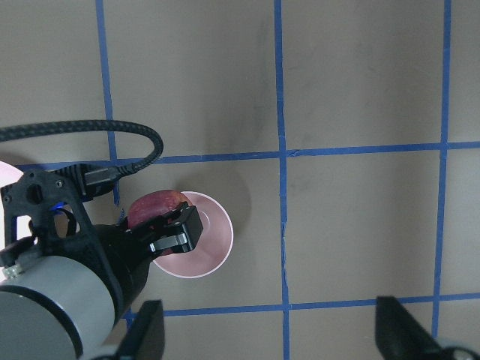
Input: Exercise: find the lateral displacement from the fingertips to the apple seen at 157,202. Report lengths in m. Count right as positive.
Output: -0.092
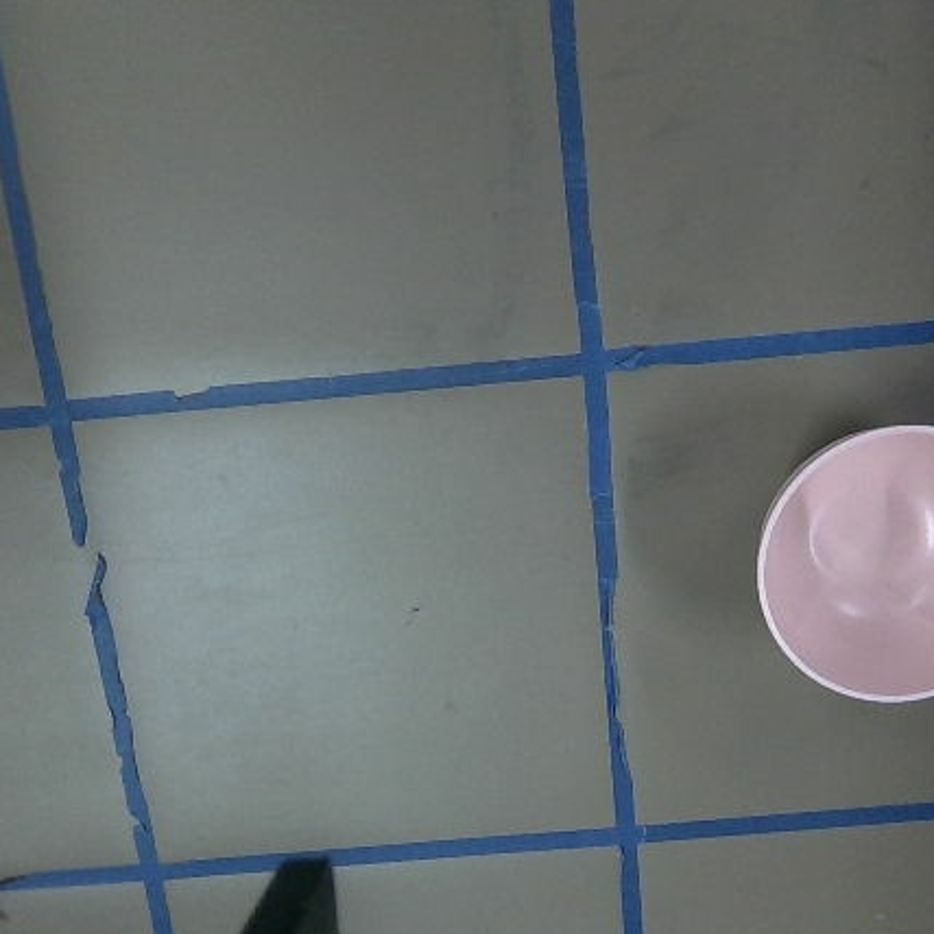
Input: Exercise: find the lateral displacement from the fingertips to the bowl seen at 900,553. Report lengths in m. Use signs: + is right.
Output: 0.143
